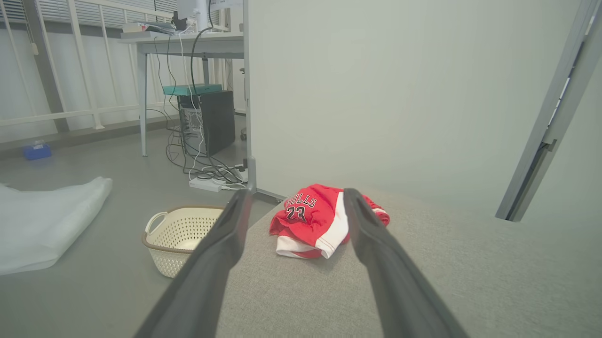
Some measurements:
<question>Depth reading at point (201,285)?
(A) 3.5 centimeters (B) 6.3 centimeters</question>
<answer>B</answer>
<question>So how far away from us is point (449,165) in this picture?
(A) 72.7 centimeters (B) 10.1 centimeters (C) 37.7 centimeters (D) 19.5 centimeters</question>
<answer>A</answer>
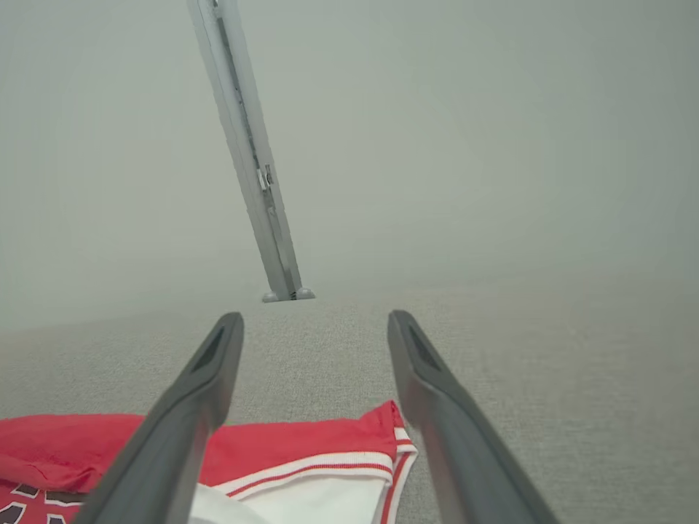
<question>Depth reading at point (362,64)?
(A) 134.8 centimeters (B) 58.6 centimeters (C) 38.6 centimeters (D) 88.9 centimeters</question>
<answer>B</answer>
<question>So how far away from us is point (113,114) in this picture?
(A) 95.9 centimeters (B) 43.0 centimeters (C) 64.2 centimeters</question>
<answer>C</answer>
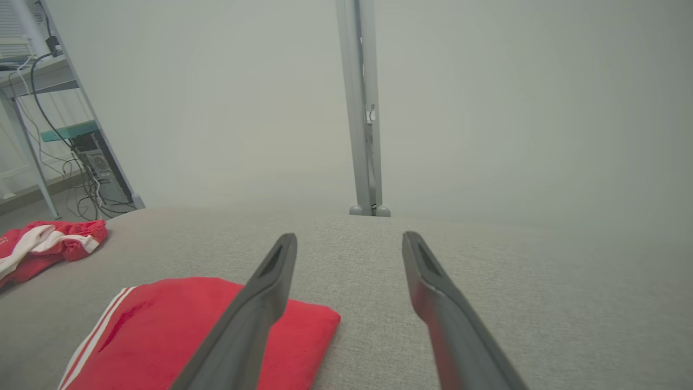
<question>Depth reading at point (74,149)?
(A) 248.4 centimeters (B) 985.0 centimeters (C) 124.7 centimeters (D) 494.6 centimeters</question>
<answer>C</answer>
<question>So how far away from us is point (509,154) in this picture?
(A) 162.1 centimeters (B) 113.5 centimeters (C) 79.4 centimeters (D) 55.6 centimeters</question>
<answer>D</answer>
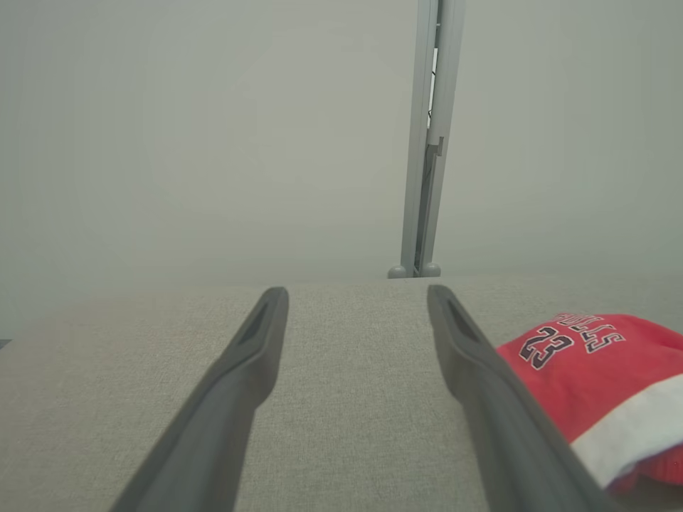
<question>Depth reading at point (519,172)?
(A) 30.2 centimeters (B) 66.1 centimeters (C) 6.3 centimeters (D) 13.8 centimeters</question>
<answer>B</answer>
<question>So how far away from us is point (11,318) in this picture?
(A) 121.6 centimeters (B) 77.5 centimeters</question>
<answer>B</answer>
